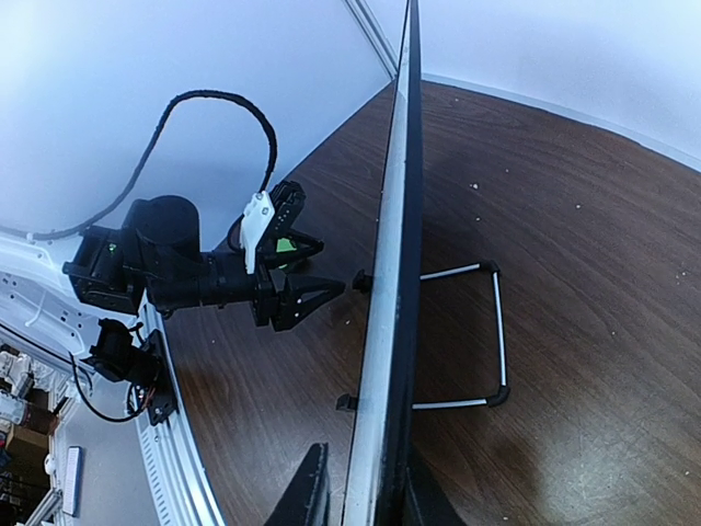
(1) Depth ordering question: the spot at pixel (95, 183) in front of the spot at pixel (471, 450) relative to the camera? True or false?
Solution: False.
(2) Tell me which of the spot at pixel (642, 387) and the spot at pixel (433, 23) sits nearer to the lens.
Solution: The spot at pixel (642, 387).
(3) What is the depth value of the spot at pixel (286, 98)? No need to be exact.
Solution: 688 mm.
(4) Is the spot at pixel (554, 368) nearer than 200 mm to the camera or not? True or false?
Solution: False.
